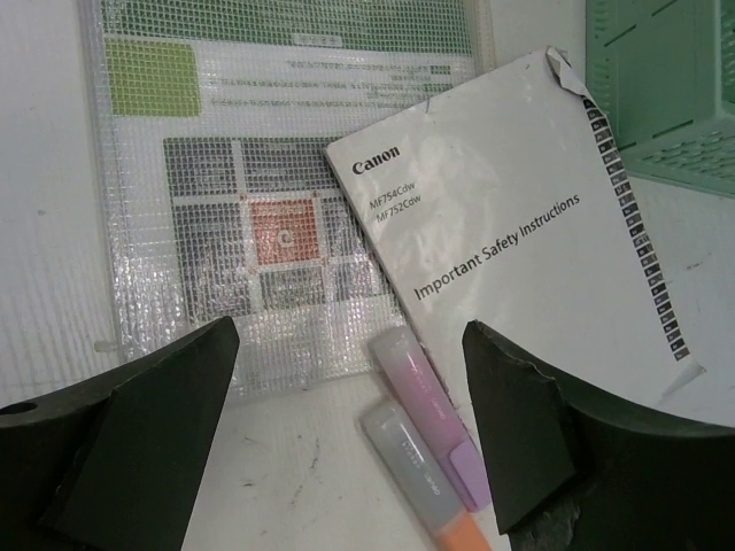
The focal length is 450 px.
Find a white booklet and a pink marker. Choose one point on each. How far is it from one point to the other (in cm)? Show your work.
White booklet: pixel (490, 198), depth ~ 27.1 cm
Pink marker: pixel (396, 350), depth ~ 24.9 cm
Gap in the image plane ~ 10.6 cm
Depth gap = 27.1 - 24.9 = 2.2 cm
Straight-line distance = sqrt(gap in the image plane**2 + depth gap**2) = sqrt(10.6**2 + 2.2**2) = 10.8 cm
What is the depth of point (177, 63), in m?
0.224
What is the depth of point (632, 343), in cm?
31.1
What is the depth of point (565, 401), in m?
0.083
